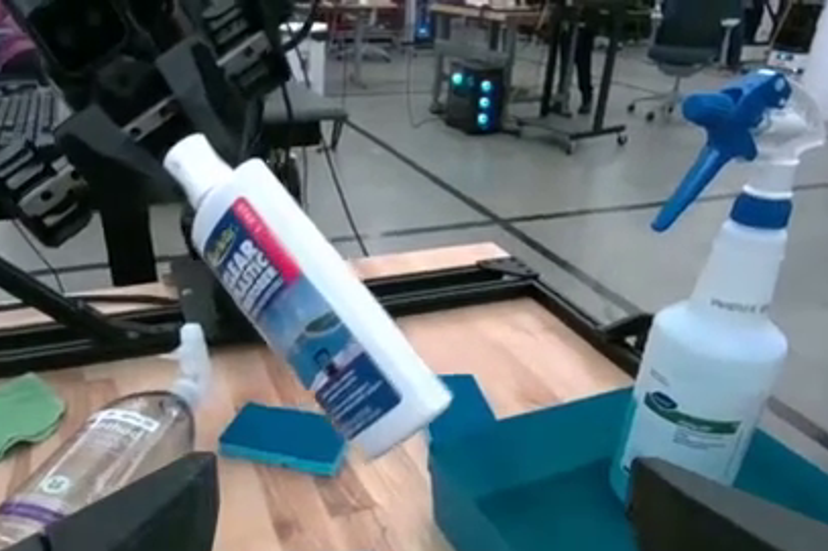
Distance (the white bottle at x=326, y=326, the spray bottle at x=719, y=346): 27.3 centimeters.
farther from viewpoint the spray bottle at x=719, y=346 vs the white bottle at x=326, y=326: The spray bottle.
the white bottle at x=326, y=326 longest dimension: 17.9 centimeters.
